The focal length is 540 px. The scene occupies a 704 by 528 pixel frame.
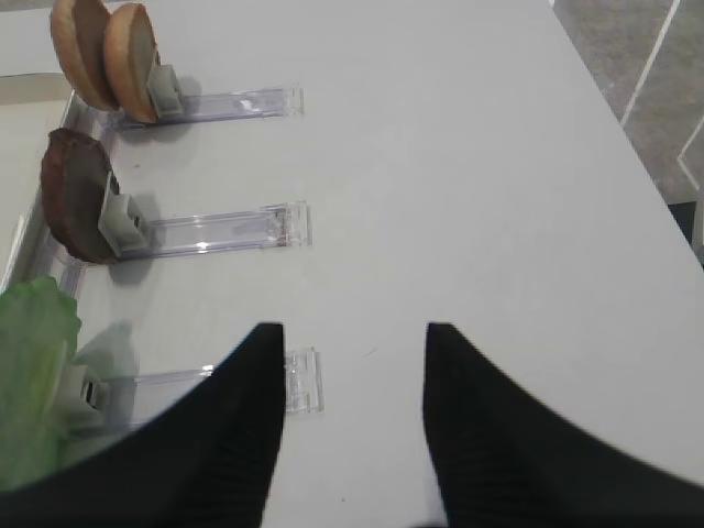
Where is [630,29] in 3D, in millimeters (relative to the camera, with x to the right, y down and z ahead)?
(864, -682, 1697)

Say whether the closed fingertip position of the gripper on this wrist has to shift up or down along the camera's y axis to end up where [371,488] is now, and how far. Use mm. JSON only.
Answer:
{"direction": "down", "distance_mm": 108}

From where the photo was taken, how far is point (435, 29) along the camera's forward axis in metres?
0.57

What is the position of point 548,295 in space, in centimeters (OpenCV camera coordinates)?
(13.2, 3.3, 36.9)

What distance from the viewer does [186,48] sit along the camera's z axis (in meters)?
0.56

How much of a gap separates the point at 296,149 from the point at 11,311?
25.8 centimetres

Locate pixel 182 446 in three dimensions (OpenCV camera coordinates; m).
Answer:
(-0.023, 0.026, 0.071)

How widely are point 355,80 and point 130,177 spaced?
0.734 ft

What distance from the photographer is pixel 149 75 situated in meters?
0.45

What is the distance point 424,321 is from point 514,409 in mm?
279

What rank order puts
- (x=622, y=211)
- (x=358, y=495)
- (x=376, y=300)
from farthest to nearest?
(x=622, y=211)
(x=376, y=300)
(x=358, y=495)

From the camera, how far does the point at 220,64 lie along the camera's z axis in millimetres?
539

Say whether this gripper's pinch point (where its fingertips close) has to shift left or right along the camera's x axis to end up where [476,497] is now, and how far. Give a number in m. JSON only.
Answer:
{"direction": "right", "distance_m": 0.019}

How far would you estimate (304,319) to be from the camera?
0.36m

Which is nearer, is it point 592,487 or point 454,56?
point 592,487

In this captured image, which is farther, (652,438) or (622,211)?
(622,211)

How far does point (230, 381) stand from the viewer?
9.0 cm

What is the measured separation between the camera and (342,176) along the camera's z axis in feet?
1.45

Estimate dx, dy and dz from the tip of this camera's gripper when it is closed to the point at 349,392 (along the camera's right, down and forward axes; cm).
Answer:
(-0.3, 6.4, 20.8)

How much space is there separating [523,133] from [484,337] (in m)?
0.20

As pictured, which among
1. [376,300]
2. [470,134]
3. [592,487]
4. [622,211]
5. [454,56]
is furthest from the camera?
[454,56]

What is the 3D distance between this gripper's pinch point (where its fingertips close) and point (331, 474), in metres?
0.21

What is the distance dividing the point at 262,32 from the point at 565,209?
1.190 feet

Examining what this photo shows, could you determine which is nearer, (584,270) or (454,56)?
(584,270)

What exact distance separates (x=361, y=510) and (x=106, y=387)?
172 millimetres

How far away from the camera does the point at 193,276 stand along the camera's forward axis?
0.39 m

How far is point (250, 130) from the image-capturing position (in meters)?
0.48
